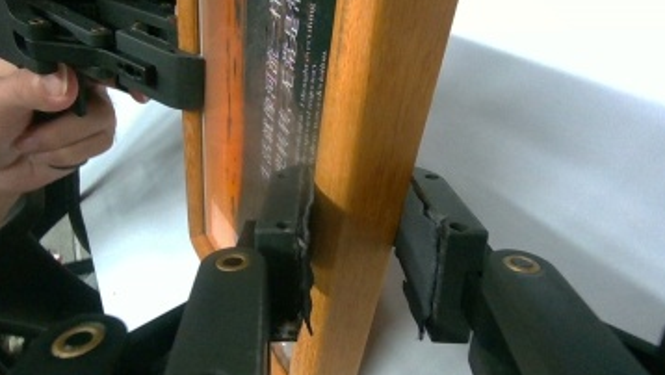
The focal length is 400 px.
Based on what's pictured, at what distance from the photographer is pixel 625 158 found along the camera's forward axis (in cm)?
15.0

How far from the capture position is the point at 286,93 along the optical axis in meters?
0.097

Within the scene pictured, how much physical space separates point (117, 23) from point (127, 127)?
0.615ft

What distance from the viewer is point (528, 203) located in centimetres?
15.9

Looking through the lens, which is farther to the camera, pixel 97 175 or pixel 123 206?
pixel 97 175

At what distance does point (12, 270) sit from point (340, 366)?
0.434 meters

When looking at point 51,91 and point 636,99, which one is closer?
point 636,99

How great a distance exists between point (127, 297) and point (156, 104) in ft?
0.607

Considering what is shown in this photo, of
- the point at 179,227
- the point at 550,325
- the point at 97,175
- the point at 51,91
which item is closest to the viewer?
the point at 550,325

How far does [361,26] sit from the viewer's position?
0.231ft

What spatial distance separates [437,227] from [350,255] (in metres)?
0.021

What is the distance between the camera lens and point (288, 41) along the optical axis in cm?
9.4

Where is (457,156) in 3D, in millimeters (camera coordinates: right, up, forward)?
(56, 14, 184)

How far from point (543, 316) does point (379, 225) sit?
0.125ft

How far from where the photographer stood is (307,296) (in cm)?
8.1

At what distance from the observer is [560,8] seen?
0.195 m

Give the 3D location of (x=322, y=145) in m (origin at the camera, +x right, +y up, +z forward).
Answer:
(-0.002, 0.009, 0.084)

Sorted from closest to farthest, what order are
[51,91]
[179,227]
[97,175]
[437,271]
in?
[437,271], [51,91], [179,227], [97,175]

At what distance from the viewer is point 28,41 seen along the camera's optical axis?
0.162 m

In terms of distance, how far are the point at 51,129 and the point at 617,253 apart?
267 mm

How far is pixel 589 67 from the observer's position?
17.3cm

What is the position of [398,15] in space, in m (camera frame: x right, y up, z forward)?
(0.011, 0.030, 0.071)

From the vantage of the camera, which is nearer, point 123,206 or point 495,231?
point 495,231
